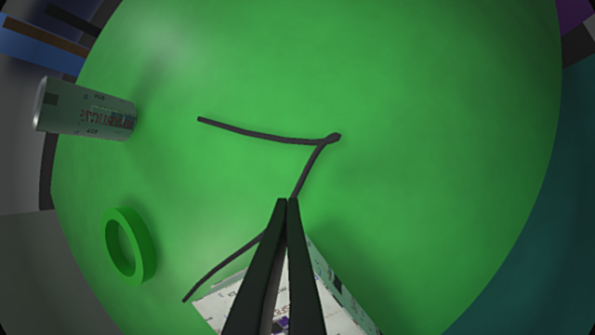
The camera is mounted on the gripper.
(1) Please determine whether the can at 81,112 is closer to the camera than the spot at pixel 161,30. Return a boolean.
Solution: True
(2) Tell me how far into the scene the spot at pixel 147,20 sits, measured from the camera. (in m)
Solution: 0.209
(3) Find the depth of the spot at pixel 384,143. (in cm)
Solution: 15.2
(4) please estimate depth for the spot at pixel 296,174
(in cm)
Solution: 16.4
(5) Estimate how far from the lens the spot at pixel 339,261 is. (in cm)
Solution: 15.7
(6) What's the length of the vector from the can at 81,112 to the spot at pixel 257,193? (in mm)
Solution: 198
